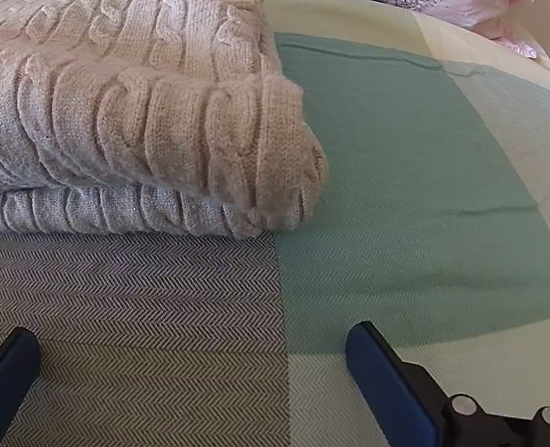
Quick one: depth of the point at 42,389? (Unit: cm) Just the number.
9.3

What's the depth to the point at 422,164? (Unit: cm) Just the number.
18.8

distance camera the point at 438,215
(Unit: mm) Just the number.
169

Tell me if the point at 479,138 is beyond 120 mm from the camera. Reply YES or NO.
YES

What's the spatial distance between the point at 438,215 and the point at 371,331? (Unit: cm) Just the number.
8.7

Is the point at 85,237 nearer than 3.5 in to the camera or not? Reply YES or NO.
NO

